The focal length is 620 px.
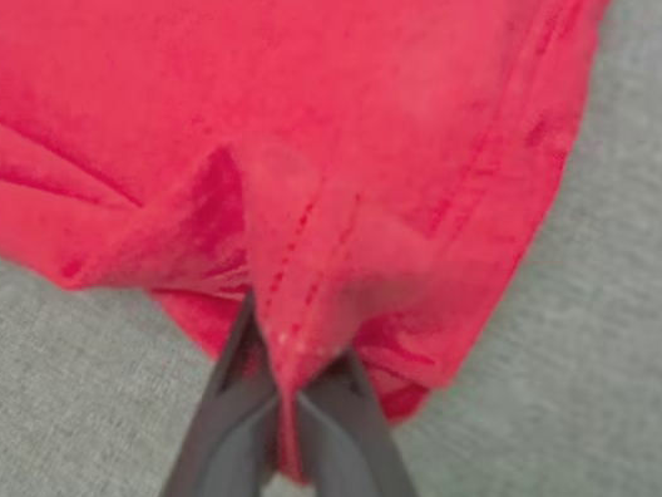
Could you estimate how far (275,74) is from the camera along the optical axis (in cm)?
15.2

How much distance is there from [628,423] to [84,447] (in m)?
0.121

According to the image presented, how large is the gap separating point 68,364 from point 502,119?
0.116m

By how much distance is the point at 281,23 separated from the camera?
0.155m

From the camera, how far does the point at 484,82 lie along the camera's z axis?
0.475 ft

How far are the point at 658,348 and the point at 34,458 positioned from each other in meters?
0.144

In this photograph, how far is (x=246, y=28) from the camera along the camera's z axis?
0.155 m

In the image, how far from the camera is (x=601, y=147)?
0.151m

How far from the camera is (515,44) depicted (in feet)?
0.486

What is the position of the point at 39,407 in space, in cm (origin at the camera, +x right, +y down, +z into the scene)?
(-7.0, 3.8, 14.0)

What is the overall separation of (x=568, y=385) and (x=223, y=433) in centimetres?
9.2

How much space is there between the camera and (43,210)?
13.8 cm

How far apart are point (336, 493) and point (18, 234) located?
0.353 ft

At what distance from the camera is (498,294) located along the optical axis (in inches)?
5.42

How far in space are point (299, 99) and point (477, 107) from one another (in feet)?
0.136

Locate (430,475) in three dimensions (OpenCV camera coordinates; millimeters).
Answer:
(21, 49, 132)

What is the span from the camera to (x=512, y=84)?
0.476ft

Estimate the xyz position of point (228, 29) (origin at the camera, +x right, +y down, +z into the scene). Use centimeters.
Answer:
(-2.6, -5.6, 15.5)
